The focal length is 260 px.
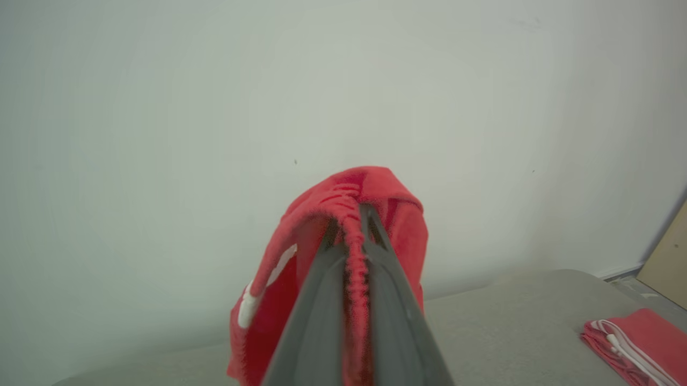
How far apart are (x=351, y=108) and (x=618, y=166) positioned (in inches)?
32.10

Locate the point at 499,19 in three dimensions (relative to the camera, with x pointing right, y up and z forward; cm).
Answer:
(27.8, 33.4, 45.3)

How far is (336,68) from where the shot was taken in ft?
1.343

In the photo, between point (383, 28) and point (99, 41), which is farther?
point (383, 28)

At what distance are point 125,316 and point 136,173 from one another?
0.932ft

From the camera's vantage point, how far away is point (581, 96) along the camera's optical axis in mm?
572

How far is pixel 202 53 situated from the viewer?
0.353m

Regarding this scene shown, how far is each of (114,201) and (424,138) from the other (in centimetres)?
53.7

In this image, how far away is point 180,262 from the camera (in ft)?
1.495

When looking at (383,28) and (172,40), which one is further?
(383,28)

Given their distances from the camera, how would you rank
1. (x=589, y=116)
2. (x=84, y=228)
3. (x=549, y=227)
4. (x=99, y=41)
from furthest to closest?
1. (x=549, y=227)
2. (x=589, y=116)
3. (x=84, y=228)
4. (x=99, y=41)

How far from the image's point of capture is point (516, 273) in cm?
75.7

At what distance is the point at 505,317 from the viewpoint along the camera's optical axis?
19.02 inches

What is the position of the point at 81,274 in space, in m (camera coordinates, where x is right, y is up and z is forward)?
(-0.445, -0.119, 0.413)

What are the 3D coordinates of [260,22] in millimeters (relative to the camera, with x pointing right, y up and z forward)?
(-120, 258, 359)

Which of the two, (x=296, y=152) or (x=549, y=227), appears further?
(x=549, y=227)

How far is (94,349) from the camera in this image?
0.471 m

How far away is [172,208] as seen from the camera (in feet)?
1.368

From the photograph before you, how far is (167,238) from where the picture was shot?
43.2cm

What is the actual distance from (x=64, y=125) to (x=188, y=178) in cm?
17.0

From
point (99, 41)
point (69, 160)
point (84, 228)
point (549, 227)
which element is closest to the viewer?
point (99, 41)

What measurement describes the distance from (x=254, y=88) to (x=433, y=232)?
1.538ft

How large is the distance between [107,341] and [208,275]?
24.1cm
